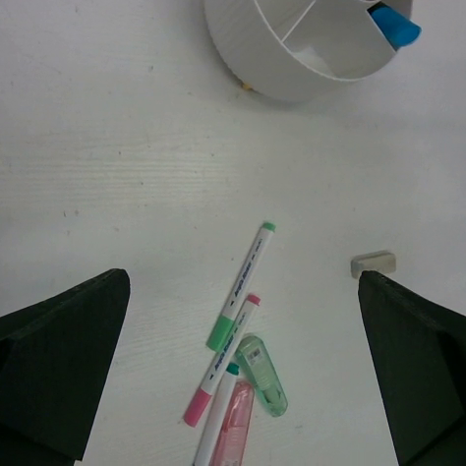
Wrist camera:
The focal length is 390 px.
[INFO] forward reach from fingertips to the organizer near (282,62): 174 millimeters
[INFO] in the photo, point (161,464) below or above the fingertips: Below
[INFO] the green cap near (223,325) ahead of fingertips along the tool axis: 69 millimeters
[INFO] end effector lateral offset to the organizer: Right by 23 millimeters
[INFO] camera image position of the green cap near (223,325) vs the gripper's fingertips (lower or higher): Lower
